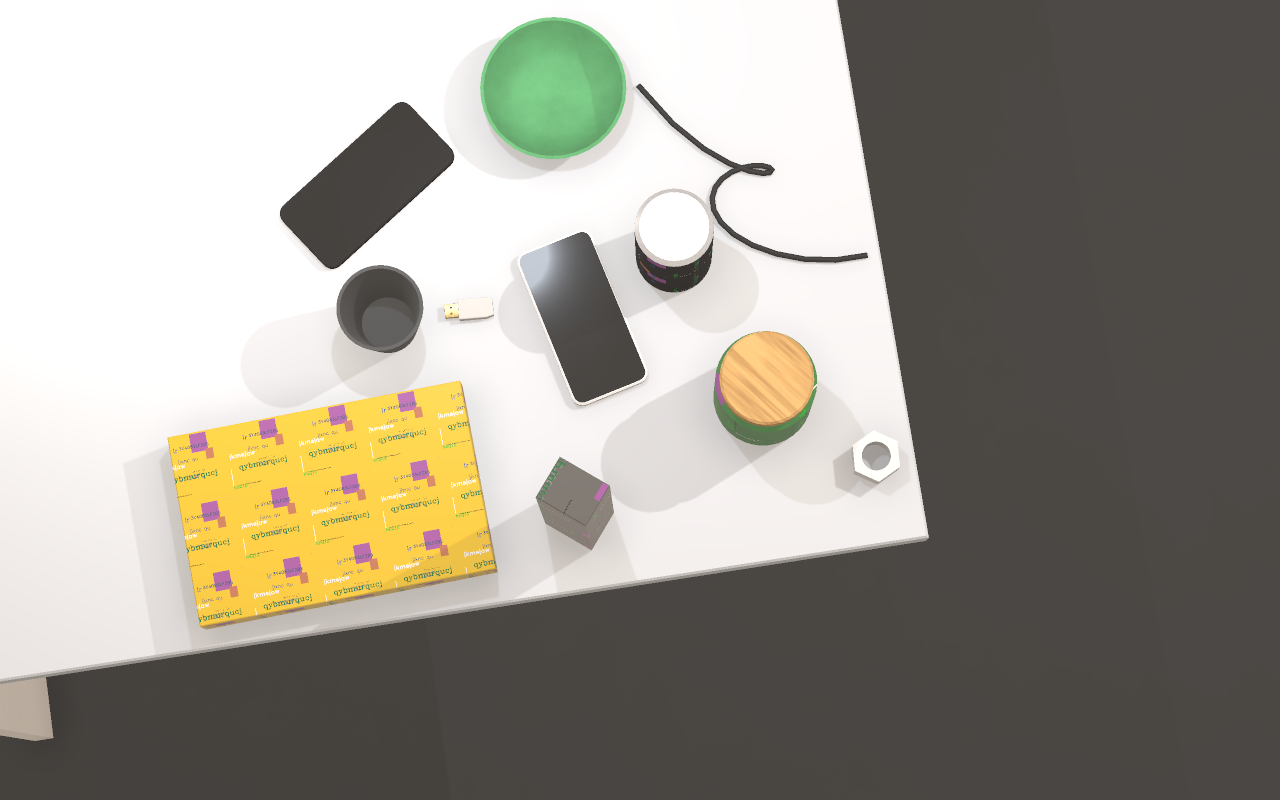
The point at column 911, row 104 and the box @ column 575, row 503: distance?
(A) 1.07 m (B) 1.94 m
A
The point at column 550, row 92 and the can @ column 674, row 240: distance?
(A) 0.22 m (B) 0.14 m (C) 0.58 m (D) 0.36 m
A
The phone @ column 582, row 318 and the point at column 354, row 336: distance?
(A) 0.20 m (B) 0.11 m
A
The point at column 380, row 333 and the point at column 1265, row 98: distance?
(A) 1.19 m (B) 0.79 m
A
